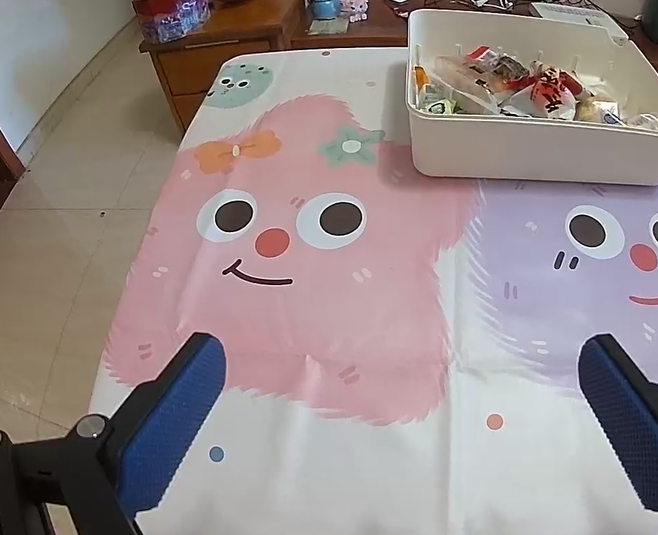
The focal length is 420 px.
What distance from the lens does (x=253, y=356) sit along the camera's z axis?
343mm

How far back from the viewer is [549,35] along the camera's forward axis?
454 millimetres

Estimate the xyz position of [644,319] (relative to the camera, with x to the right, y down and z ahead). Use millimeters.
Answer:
(275, 56, 298)

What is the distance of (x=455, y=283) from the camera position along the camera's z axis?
1.153 ft

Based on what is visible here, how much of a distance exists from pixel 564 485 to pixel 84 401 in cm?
121.4

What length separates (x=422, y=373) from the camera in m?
0.314

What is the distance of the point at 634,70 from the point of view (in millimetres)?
401

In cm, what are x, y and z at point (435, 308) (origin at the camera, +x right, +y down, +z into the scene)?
(8.7, 3.5, 34.2)

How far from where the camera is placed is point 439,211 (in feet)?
1.295

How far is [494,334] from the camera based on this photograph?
320 millimetres

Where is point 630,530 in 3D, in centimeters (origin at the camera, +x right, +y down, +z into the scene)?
(20.9, 20.9, 21.0)

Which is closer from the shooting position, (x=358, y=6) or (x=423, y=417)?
(x=423, y=417)

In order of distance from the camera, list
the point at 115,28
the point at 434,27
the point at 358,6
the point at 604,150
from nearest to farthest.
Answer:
the point at 604,150 < the point at 434,27 < the point at 358,6 < the point at 115,28

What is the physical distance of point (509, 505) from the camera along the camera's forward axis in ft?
0.810

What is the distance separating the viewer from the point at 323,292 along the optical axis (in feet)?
1.198

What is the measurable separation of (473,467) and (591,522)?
104mm

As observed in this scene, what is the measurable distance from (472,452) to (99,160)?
71.96 inches

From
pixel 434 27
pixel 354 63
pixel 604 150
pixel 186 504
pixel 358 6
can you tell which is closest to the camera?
pixel 186 504

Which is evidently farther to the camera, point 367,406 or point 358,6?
point 358,6

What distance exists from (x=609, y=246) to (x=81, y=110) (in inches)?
94.17

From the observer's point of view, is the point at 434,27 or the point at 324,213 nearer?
the point at 324,213

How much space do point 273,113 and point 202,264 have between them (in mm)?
229

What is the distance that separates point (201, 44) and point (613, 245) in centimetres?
122.4
